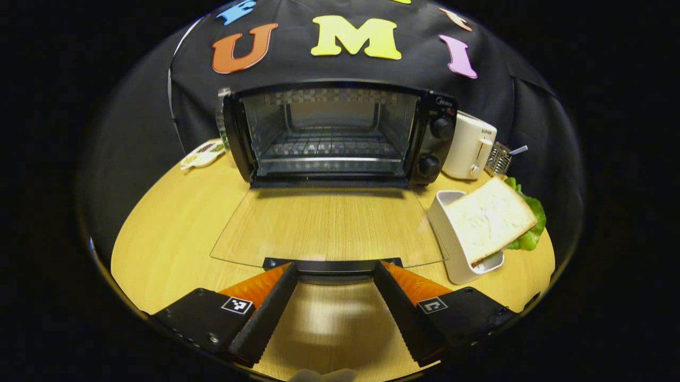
- deeper object, the white holder seen at x=452, y=233 vs the surface at x=455, y=133: the surface at x=455, y=133
- distance from camera to the door handle seen at x=333, y=265: 5.8 in
- camera range to the surface at x=422, y=199: 10.2 in
- farther object (the surface at x=477, y=200 | the surface at x=222, y=164): the surface at x=222, y=164
- straight-line distance the door handle seen at x=333, y=265 to the white holder seen at x=452, y=233: 5.3 in
- nearer item, the surface at x=264, y=115 vs the surface at x=258, y=309: the surface at x=258, y=309
